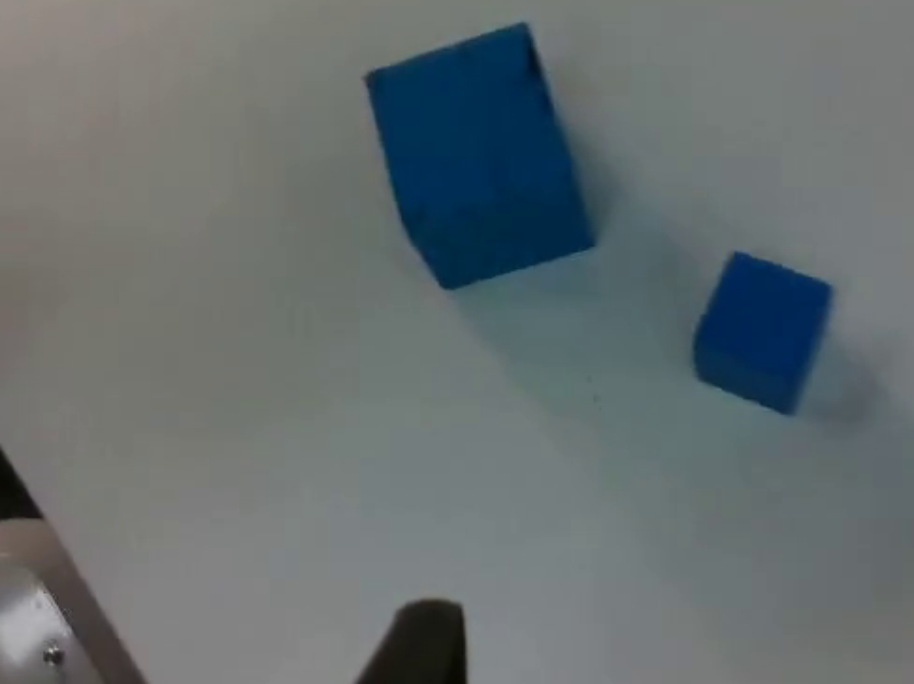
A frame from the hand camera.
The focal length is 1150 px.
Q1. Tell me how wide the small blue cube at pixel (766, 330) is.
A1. 3 centimeters

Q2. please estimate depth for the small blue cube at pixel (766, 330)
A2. 31 centimeters

